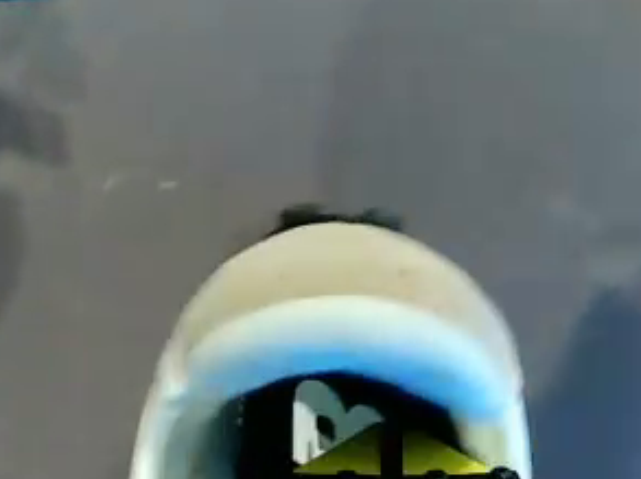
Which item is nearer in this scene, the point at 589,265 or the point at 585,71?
the point at 589,265

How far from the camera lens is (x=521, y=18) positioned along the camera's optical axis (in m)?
0.203

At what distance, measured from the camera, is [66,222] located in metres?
0.172

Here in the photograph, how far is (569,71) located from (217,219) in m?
0.182

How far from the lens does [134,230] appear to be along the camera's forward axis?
0.172 metres

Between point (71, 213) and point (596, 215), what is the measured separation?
0.749ft

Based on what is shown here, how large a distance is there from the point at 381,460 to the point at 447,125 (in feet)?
0.469

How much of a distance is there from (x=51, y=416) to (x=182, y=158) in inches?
4.66

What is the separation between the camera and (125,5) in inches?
7.70

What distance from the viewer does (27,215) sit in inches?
6.77

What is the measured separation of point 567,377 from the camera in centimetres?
16.6

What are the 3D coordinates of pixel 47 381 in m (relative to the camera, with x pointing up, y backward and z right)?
(-0.055, -0.158, -0.113)

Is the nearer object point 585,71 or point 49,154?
point 49,154

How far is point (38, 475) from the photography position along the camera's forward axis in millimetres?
148

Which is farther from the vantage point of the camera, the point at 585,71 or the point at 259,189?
the point at 585,71

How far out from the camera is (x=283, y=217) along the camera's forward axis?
6.92 inches

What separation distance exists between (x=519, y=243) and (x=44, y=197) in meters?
0.203

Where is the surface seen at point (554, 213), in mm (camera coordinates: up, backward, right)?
(12, -180, 100)

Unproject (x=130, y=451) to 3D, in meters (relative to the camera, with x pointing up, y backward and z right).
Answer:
(-0.079, -0.154, -0.076)

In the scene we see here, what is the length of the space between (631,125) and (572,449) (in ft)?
0.537

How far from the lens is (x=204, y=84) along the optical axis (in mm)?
187
